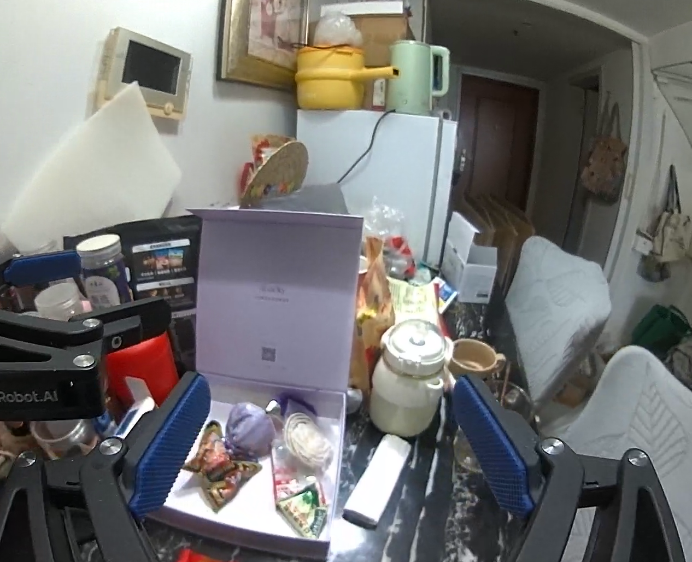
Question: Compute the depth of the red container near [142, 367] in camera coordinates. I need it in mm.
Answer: Maybe 346 mm.

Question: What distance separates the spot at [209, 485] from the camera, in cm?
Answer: 31.0 cm or so.

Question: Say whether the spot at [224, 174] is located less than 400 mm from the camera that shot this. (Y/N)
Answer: N

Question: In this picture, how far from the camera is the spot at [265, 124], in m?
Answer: Maybe 0.967 m.

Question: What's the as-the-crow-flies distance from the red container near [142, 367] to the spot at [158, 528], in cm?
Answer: My estimate is 20.2 cm.

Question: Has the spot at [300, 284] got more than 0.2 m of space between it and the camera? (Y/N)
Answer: Y

